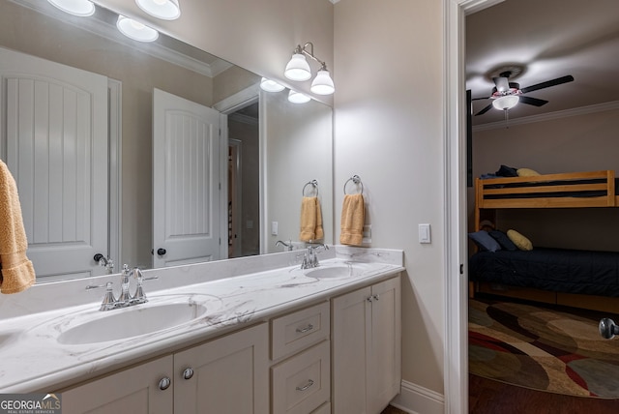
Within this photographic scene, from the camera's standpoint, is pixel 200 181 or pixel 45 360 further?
pixel 200 181

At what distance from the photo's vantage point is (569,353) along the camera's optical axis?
2.47 metres

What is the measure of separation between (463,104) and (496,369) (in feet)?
6.16

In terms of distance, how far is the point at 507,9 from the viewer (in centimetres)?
229

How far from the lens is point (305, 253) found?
2.00m

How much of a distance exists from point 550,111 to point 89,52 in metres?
5.54

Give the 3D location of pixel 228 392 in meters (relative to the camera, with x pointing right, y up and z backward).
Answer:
(-0.25, -0.57, -0.96)

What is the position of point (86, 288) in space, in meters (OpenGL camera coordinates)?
(-0.81, -0.30, -1.14)

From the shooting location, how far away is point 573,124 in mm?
4508

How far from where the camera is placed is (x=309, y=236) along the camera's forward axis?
7.08 feet

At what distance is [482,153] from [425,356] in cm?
458

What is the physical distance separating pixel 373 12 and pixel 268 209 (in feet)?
4.81

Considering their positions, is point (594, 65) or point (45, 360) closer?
point (45, 360)

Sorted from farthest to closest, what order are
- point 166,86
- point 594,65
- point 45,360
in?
point 594,65 > point 166,86 > point 45,360

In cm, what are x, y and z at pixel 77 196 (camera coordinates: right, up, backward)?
(-87, 4, -117)

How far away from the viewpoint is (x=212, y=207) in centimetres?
162

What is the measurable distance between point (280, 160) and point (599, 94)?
4374 mm

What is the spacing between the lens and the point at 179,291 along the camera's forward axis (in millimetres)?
1331

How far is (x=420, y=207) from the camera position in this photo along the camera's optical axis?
1.82 m

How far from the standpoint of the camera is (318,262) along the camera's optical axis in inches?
80.3

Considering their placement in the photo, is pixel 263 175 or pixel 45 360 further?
pixel 263 175

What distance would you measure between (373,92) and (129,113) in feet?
4.71

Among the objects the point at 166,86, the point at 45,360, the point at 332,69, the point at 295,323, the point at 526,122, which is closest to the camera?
the point at 45,360
